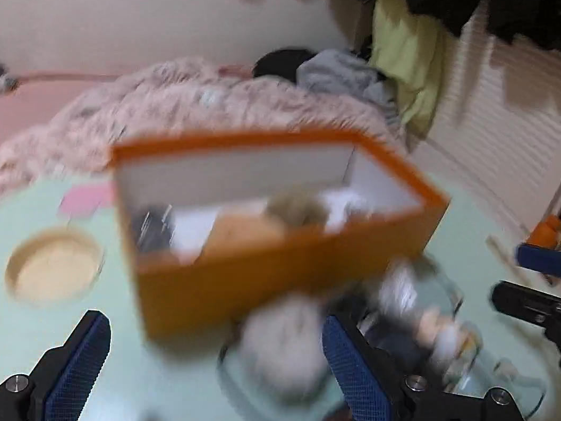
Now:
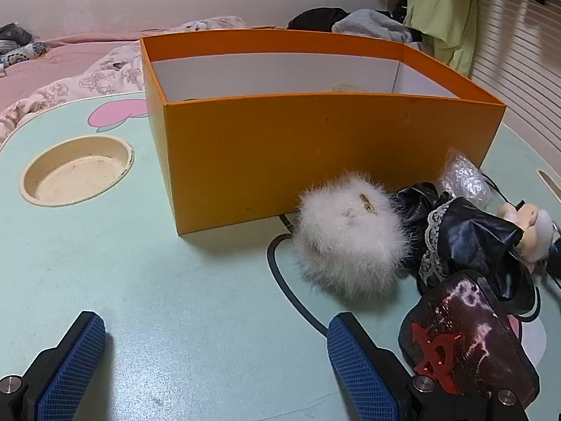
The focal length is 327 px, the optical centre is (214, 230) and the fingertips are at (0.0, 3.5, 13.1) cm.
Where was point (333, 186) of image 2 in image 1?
[274, 309]
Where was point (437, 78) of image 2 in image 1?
[386, 169]
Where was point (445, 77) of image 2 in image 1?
[394, 169]
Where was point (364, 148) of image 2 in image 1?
[310, 264]
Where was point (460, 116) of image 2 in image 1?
[401, 227]
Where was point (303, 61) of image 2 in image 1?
[262, 160]
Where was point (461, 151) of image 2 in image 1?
[401, 251]
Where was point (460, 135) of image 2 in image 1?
[402, 240]
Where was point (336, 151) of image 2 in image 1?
[284, 270]
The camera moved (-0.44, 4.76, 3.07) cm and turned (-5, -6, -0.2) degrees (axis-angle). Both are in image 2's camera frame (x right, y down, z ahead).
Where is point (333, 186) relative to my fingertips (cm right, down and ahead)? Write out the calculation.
In image 1: (274, 309)
Lens distortion: small
With the camera's turn undone = (274, 309) rotated by (5, 6, 0.2) degrees = (309, 281)
Shift in y = 281 − 186 = 95 px
Pixels from centre = 281 − 230 = 51 px
Depth = (focal length × move down − pixels from centre × move ahead) ÷ shift = (327 × 4.76 − 51 × 3.07) ÷ 95 = (1556.52 − 156.57) ÷ 95 = 1399.95 ÷ 95 = 14.7 cm
Right of the camera ≈ 5.7 cm
Down from the camera ≈ -2.0 cm
Offset = (right, down, depth) − fingertips = (5.7, -2.0, 14.7) − (0.0, 3.5, 13.1) = (5.7, -5.5, 1.6) cm
Between the fingers? no
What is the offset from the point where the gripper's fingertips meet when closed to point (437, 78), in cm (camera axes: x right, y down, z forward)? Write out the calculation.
In image 1: (386, 169)
Lens distortion: too large to triangulate
Depth ≈ 21.0 cm
Right of the camera ≈ 19.2 cm
Down from the camera ≈ -13.0 cm
Offset = (right, down, depth) − fingertips = (19.2, -13.0, 21.0) − (0.0, 3.5, 13.1) = (19.2, -16.5, 7.9) cm
Between the fingers? no
